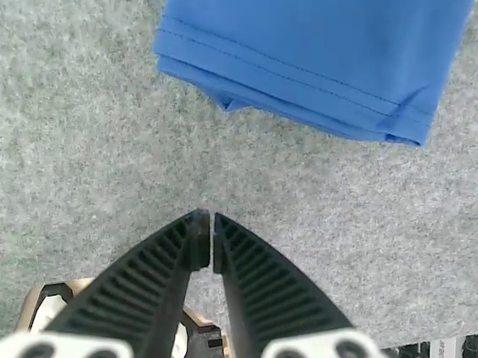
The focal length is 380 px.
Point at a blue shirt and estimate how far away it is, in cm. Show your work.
Position in the image: (340, 44)
Endpoints: (154, 50), (455, 50)
Span in the image = 455 - 154 = 301 px
Real span ≈ 14.3 cm
Distance = focal length × real span / span in the image = 380 × 14.3 / 301 = 18.1 cm
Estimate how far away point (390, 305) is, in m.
0.28
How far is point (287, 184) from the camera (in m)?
0.25
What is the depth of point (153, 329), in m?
0.08
